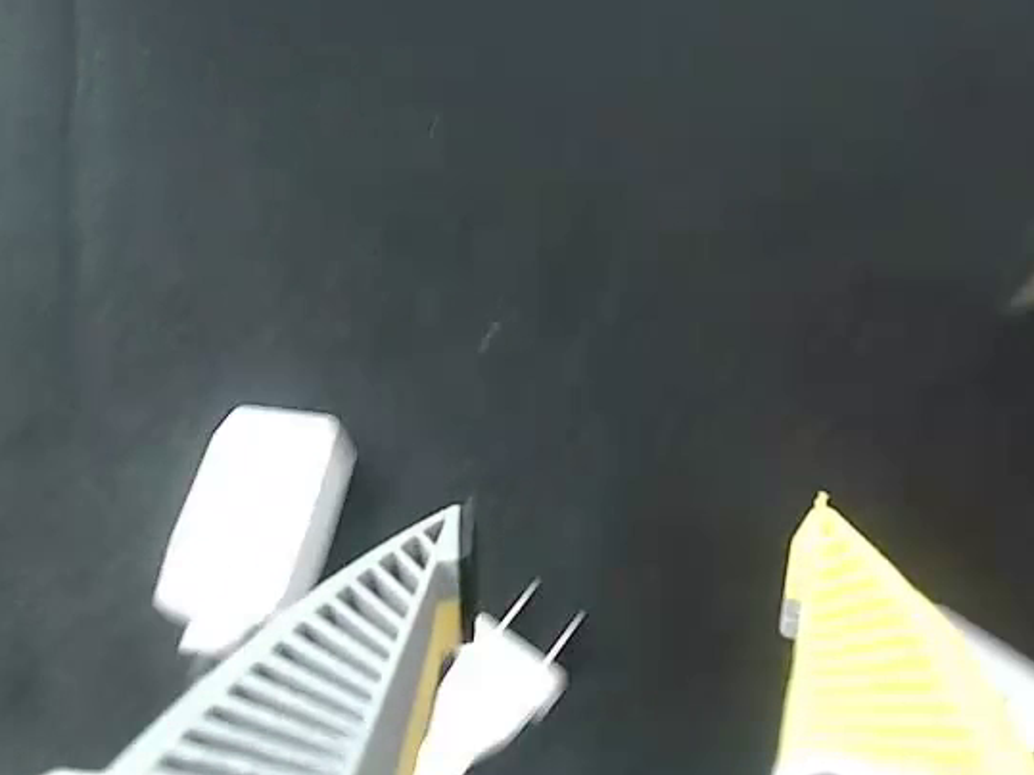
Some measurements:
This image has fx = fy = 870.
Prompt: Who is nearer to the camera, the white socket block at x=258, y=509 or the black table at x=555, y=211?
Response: The white socket block.

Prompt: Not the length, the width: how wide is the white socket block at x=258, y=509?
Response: 0.036 m.

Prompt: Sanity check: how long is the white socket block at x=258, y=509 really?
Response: 0.060 m.

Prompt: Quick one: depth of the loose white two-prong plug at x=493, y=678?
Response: 0.196 m.

